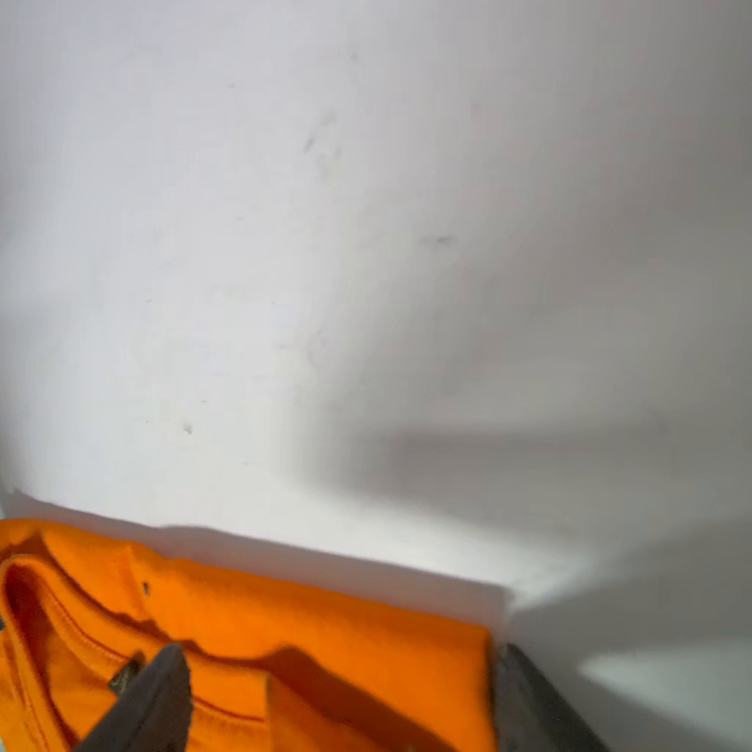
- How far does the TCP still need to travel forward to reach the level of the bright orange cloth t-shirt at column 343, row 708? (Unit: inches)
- Approx. 0.2 inches.
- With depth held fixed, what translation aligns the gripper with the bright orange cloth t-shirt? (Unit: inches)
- Right: 0.0 inches; down: 0.8 inches.
